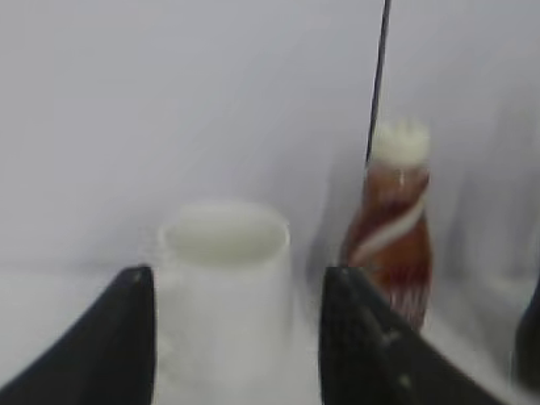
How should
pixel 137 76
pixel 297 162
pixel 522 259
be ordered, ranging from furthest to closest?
pixel 522 259 → pixel 297 162 → pixel 137 76

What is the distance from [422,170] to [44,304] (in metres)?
0.278

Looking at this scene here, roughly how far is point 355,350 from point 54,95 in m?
0.385

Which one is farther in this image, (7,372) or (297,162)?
(297,162)

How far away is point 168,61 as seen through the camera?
42.9 cm

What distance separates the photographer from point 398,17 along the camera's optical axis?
0.429 metres

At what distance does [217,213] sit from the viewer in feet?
1.423

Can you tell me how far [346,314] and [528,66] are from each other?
40.7 centimetres

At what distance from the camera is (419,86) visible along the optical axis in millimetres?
454

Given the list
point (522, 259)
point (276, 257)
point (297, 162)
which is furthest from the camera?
point (522, 259)

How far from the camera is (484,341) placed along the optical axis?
46.2cm

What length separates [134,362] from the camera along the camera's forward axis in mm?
100

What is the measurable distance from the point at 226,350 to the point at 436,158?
0.211m

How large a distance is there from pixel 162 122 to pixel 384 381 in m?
0.387

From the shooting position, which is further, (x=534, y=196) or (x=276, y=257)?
(x=534, y=196)

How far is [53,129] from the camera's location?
1.461 feet

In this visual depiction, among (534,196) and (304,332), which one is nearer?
(304,332)

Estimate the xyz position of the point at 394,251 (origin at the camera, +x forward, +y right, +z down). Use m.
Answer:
(0.392, 0.073, 0.028)

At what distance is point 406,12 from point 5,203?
0.316 meters

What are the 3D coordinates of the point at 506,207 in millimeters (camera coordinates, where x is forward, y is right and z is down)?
(507, 177, 2)

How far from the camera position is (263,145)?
0.467 m

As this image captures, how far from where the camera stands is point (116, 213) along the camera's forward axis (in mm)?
483

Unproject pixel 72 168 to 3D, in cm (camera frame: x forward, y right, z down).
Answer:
(46.2, -14.3, -2.4)
